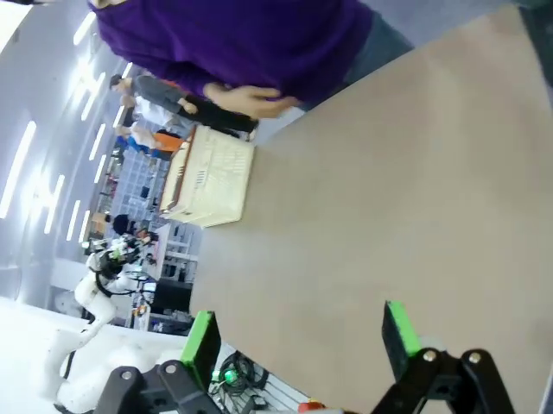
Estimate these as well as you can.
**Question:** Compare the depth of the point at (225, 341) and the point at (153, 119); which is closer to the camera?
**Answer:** the point at (225, 341)

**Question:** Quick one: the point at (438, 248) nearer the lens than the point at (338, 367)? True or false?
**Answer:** true

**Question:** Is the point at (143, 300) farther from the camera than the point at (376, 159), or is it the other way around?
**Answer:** the point at (143, 300)

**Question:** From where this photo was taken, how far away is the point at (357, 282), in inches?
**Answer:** 18.2 in

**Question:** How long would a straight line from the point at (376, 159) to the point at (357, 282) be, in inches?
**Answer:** 7.9 in

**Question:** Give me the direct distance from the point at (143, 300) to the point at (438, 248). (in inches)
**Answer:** 139.3 in

